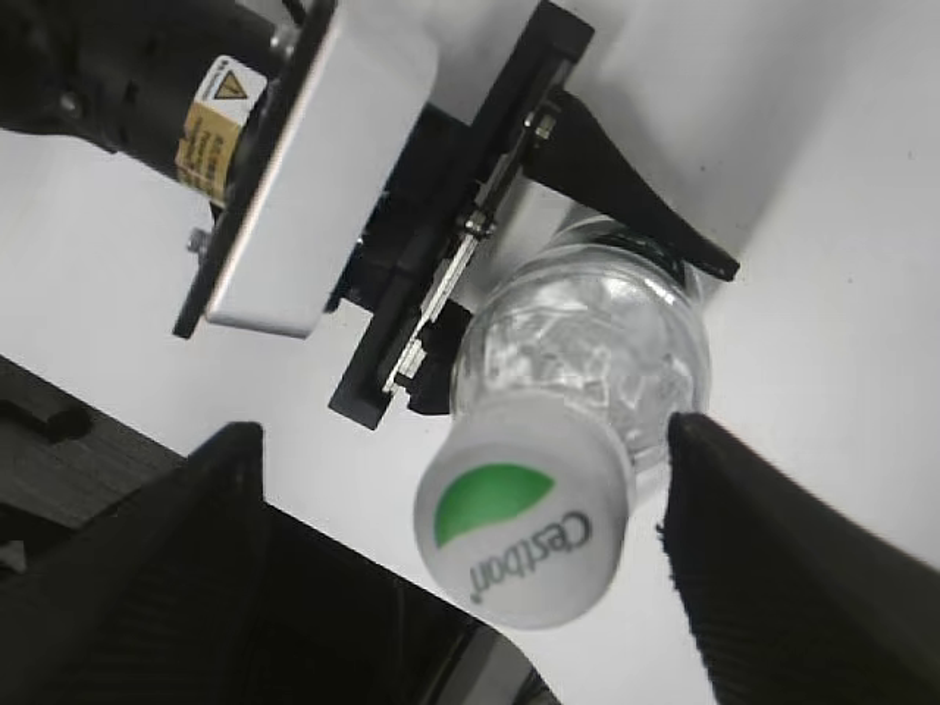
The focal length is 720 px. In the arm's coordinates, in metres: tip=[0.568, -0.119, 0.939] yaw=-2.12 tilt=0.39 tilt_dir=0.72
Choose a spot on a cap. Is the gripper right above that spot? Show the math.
Cap: at (514, 530)
Where the gripper would land: (466, 476)
Gap right in the image ≈ 0.014 m
Gap up in the image ≈ 0.005 m (measured in the arm's xy plane; from this camera angle, the point appears below the landing spot)
Image right, in the arm's axes = (cos(yaw), sin(yaw)) = (cos(-2.12), sin(-2.12)) = (-0.522, -0.853)
Image up, in the arm's axes = (-sin(yaw), cos(yaw)) = (0.853, -0.522)
Move = gap right × image right + gap up × image up = 0.014 × (-0.522, -0.853) + 0.005 × (0.853, -0.522) = (-0.003, -0.015) m
New position = tip + move = (0.568, -0.119) + (-0.003, -0.015) = (0.565, -0.134) m
Distance to move = √((-0.003)² + (-0.015)²) = 0.015 m
Lined up (within 0.02 m)? 0.015 < 0.02, so yes
